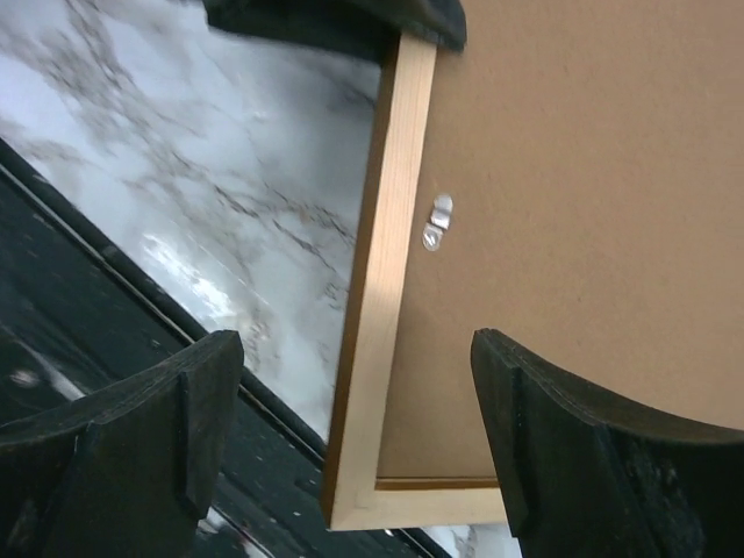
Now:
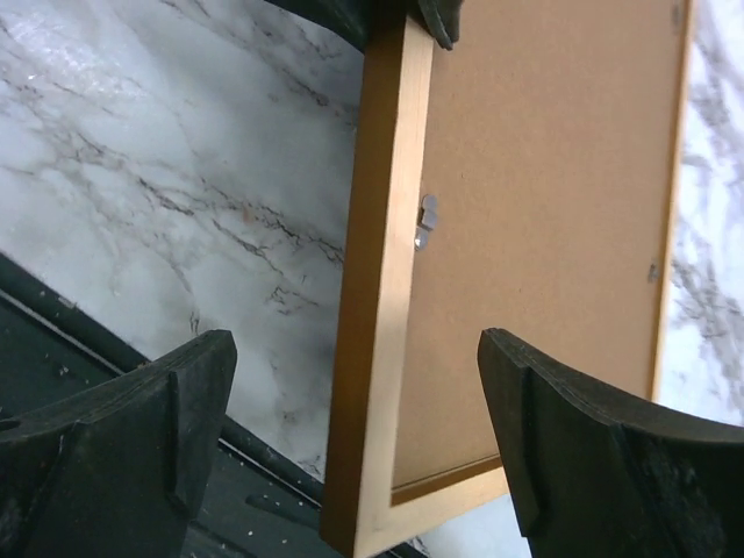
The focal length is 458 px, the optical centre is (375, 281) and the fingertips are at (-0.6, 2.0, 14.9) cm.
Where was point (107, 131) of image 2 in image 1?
[193, 149]
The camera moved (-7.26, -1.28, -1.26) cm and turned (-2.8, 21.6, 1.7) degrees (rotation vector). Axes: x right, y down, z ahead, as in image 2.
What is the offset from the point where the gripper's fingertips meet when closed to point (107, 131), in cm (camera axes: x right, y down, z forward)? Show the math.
Same point in image 1: (193, 149)
Lens distortion: small
Corrected for the turn = (193, 149) rotated by (2.8, -21.6, -1.7) degrees = (-69, 93)
Parallax in x = -69 - 107 = -176 px
Pixels from centre = -69 - 375 = -444 px
Depth = (focal length * move right - pixels from centre * move ahead) / parallax = (458 * (-7.26) - (-444) * (-1.26)) / (-176) = (-3325.08 - 559.44) / (-176) = -3884.52 / (-176) = 22.1 cm
Right of the camera ~ -13.1 cm
Down from the camera ~ -7.3 cm
Offset = (right, down, depth) - fingertips = (-13.1, -7.3, 22.1) - (-0.6, 2.0, 14.9) = (-12.5, -9.3, 7.2) cm
Between the fingers? no
